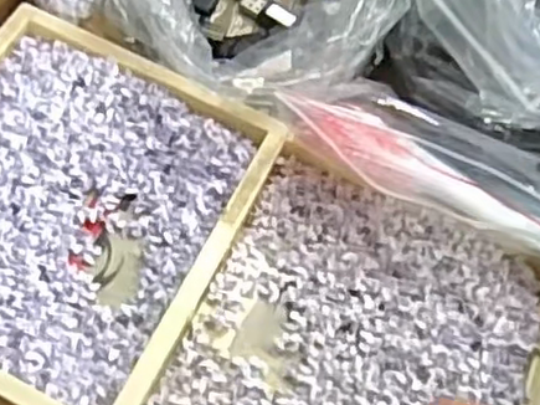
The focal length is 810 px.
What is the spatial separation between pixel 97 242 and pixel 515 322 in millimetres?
202

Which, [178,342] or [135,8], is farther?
[135,8]

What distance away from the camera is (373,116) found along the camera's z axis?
40.6 cm

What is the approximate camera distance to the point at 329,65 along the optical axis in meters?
0.43

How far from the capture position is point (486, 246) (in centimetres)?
42.3

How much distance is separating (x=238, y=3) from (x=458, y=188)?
7.66 inches

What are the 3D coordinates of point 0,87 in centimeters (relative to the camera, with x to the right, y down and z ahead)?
(-14.1, -6.0, 41.3)

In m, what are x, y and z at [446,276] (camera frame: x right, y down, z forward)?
(0.084, 0.036, 0.413)

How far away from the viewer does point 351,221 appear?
0.42 meters

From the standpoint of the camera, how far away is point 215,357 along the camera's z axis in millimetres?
378

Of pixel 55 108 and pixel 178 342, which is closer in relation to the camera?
pixel 178 342

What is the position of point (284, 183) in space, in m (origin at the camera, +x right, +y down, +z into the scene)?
(0.007, -0.010, 0.429)

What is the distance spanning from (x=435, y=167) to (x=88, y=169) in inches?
6.69

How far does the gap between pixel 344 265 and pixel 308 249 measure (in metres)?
0.02

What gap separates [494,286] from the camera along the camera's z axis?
0.41 m

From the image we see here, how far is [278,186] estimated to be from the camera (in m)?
0.43

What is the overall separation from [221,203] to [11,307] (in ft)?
0.38

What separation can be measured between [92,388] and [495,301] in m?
0.19

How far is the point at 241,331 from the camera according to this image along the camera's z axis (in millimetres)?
390

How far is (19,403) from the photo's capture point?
34.1 cm
